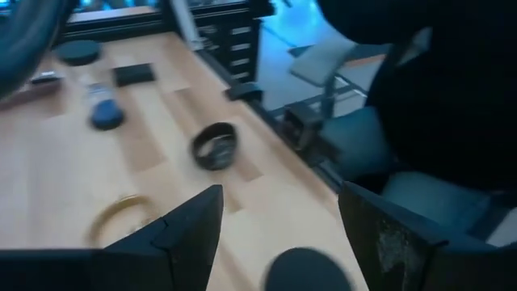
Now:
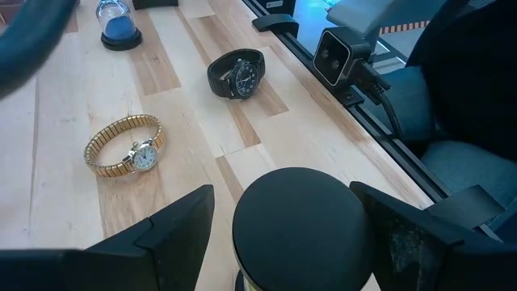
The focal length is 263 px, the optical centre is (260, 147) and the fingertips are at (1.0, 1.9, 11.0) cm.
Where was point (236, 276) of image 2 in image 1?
out of view
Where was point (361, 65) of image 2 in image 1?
[316, 135]
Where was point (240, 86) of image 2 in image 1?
[219, 160]
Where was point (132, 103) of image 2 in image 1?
[123, 181]
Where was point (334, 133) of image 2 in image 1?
[302, 193]
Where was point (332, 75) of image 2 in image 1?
[296, 142]
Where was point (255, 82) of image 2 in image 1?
[232, 153]
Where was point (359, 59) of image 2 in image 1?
[313, 131]
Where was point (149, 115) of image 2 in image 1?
[141, 194]
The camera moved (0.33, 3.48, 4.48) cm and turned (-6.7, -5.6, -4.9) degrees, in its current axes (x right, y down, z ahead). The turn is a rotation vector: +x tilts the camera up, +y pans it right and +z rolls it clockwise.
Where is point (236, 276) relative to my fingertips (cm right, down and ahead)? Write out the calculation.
Match in image 1: out of view, so can't triangulate
Depth ~ 16.4 cm
Right of the camera = (x - centre x) * depth / focal length = (236 - 260) * 16.4 / 263 = -1.5 cm
Down from the camera = (y - centre y) * depth / focal length = (276 - 147) * 16.4 / 263 = 8.0 cm
From the fingertips = (right, down, depth) - fingertips = (-1.5, 8.0, 16.4) - (1.0, 1.9, 11.0) = (-2.5, 6.1, 5.4) cm
Would the fingertips close on that exact spot? no
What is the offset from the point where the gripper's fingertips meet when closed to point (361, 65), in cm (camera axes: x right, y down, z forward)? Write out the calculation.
Match in image 1: (316, 135)
Lens distortion: small
With the camera's turn undone = (316, 135) rotated by (6.7, 5.6, 4.9) degrees = (347, 109)
Parallax in y = 109 - 65 = 44 px
Pixels from centre = 109 - 147 = -38 px
Depth = (focal length * move down - pixels from centre * move ahead) / parallax = (263 * 3.48 - (-38) * 4.48) / 44 = (915.24 - (-170.24)) / 44 = 1085.48 / 44 = 24.7 cm
Right of the camera ~ 9.6 cm
Down from the camera ~ -7.9 cm
From the fingertips = (right, down, depth) - fingertips = (9.6, -7.9, 24.7) - (1.0, 1.9, 11.0) = (8.6, -9.8, 13.7) cm
Would the fingertips close on that exact spot? no
